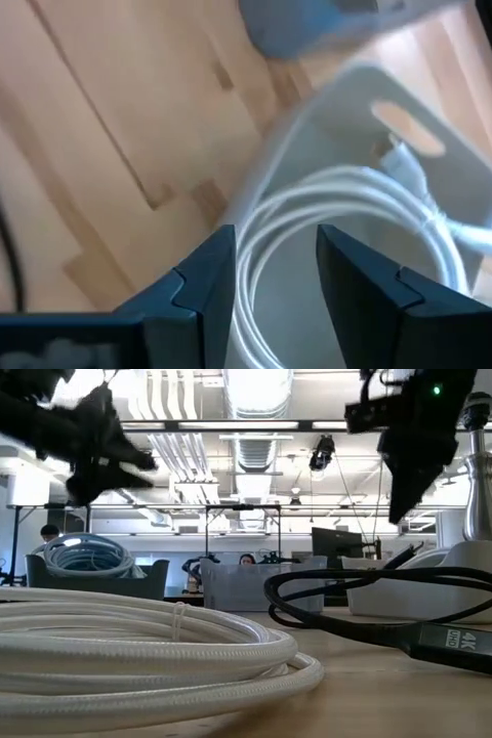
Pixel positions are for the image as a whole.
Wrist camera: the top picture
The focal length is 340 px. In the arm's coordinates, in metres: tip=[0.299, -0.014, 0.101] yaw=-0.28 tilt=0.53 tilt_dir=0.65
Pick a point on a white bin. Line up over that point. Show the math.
White bin: pixel (467, 181)
Going straight down, the gripper lands at: (208, 224)
Gap right in the image ≈ 0.155 m
Gap up in the image ≈ 0.028 m
Image right, in the arm's axes = (cos(yaw), sin(yaw)) = (cos(-0.28), sin(-0.28)) = (0.961, -0.276)
Image up, in the arm's axes = (-sin(yaw), cos(yaw)) = (0.276, 0.961)
Move = gap right × image right + gap up × image up = 0.155 × (0.961, -0.276) + 0.028 × (0.276, 0.961) = (0.157, -0.016) m
Goal = tip + move = (0.299, -0.014) + (0.157, -0.016) = (0.456, -0.030) m
Length of the move = √(0.157² + (-0.016)²) = 0.158 m
Lined up before the move (within 0.02 m)? 0.158 ≥ 0.02, so no
